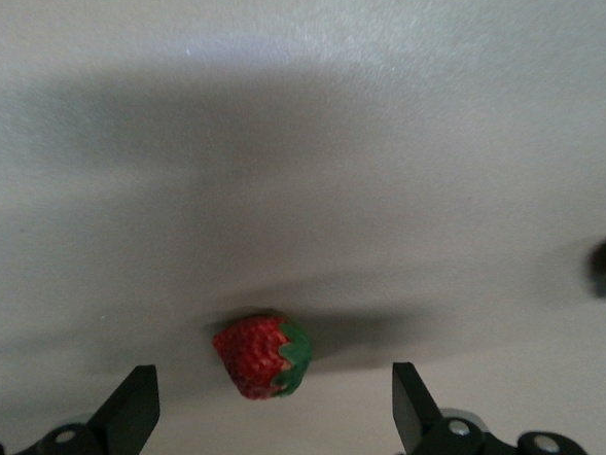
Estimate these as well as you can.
Operator: Estimate the distance from the camera to the point at x=532, y=46. Report lengths in millimetres.
Robot: 133 millimetres or so.
Operator: closer to camera: the point at x=194, y=411 or the point at x=459, y=214?
Robot: The point at x=459, y=214, by the look of it.
Operator: Camera-to-point at x=383, y=115 range? Report lengths in millimetres.
Robot: About 139 millimetres.
Operator: Roughly how far is the point at x=113, y=21 from the point at x=383, y=115 in the actual scene? Report lengths in millimetres.
Robot: About 93 millimetres.
Operator: Can you tell if the point at x=550, y=424 is closer to the camera than the point at x=90, y=77?
Robot: No
Operator: camera to the point at x=113, y=21 distance pls
Report lengths in millimetres.
Robot: About 125 millimetres.
Operator: Not the pixel distance, the real one: how far is the point at x=90, y=77 from the point at x=532, y=46? Report lengths in millimetres.
Robot: My estimate is 149 millimetres.
